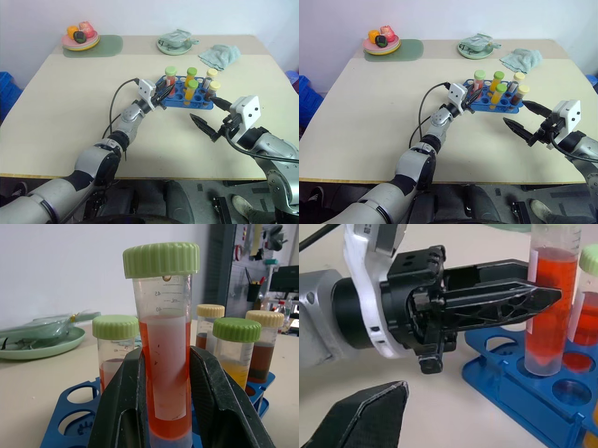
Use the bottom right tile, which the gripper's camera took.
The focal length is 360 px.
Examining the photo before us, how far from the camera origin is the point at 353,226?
0.194m

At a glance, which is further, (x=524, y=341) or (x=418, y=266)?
(x=524, y=341)

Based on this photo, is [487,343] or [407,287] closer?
[407,287]

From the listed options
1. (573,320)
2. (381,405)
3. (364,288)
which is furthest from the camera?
(573,320)

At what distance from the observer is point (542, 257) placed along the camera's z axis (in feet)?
0.669

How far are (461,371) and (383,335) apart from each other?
0.369ft

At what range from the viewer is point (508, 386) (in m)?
0.262

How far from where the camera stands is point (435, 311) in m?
0.214

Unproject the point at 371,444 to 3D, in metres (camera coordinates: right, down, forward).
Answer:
(-0.016, 0.023, 0.077)

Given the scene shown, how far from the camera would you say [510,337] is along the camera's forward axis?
0.290 metres

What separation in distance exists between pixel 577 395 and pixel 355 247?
0.172 m

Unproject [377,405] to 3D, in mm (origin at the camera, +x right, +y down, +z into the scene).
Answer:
(-16, 16, 82)

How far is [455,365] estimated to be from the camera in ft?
1.077

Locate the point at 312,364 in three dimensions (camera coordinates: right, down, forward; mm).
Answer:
(-87, 19, 241)

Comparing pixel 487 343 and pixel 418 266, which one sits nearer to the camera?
pixel 418 266

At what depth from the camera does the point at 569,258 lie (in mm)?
203

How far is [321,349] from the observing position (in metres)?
0.238

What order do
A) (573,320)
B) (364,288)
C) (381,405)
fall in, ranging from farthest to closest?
(573,320), (364,288), (381,405)

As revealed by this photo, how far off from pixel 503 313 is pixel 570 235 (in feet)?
0.190

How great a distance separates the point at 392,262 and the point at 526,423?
14.9 cm

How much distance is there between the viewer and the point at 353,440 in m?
0.070

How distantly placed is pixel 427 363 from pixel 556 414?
97 mm

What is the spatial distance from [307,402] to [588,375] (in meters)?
0.217
